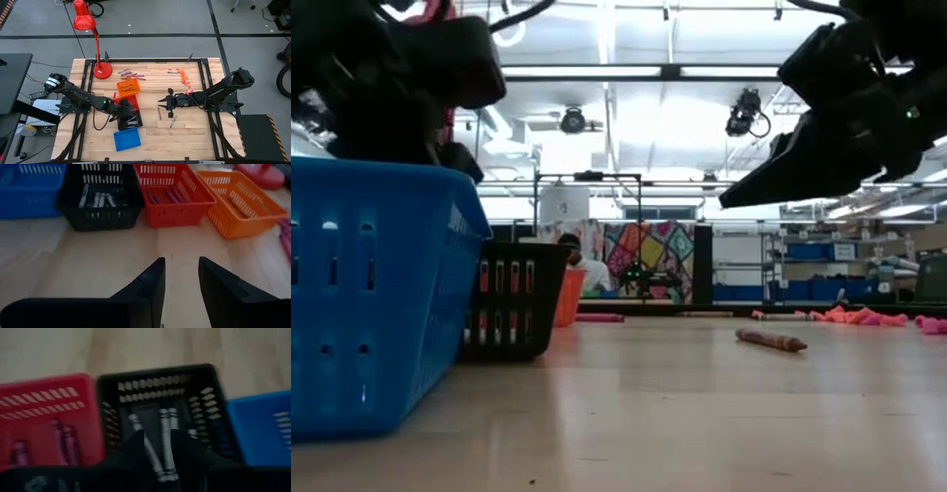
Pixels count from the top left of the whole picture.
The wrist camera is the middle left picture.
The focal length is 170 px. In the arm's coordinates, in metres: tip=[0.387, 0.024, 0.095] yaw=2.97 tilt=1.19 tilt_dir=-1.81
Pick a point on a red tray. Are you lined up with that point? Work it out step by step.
Red tray: at (169, 189)
Where the gripper would land if it went straight down: (159, 322)
Offset right in the image ≈ 0.010 m
Offset up in the image ≈ 0.269 m
Image right, in the arm's axes = (cos(yaw), sin(yaw)) = (cos(2.97), sin(2.97)) = (-0.985, 0.171)
Image up, in the arm's axes = (-sin(yaw), cos(yaw)) = (-0.171, -0.985)
Move = offset right × image right + offset up × image up = 0.010 × (-0.985, 0.171) + 0.269 × (-0.171, -0.985) = (-0.056, -0.263) m
Goal = tip + move = (0.387, 0.024) + (-0.056, -0.263) = (0.331, -0.239) m
Length of the move = √((-0.056)² + (-0.263)²) = 0.269 m
Lined up (within 0.02 m)? 0.269 ≥ 0.02, so no
